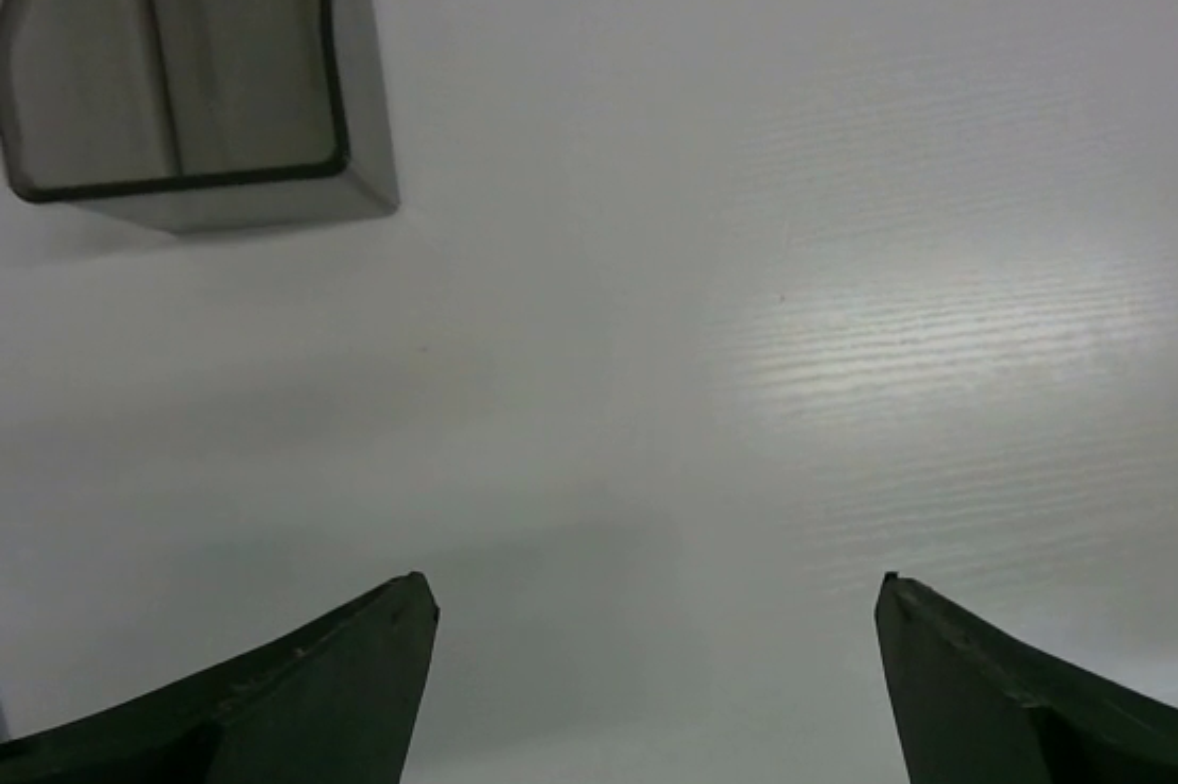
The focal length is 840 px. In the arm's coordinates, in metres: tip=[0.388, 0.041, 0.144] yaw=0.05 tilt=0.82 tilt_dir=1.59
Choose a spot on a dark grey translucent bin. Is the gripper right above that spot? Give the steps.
Dark grey translucent bin: pixel (166, 105)
Where the gripper would land: (652, 528)
Offset right in the picture: about -0.147 m
Offset up in the picture: about 0.133 m
Picture right, in the arm's axes = (cos(yaw), sin(yaw)) = (cos(0.05), sin(0.05)) = (0.999, 0.050)
Picture up, in the arm's axes = (-sin(yaw), cos(yaw)) = (-0.050, 0.999)
Move = offset right * picture right + offset up * picture up = -0.147 * (0.999, 0.050) + 0.133 * (-0.050, 0.999) = (-0.154, 0.126) m
Target = tip + move = (0.388, 0.041) + (-0.154, 0.126) = (0.234, 0.167) m
Distance to move = sqrt((-0.154)^2 + 0.126^2) = 0.199 m
Lined up (within 0.02 m)? 0.199 >= 0.02, so no
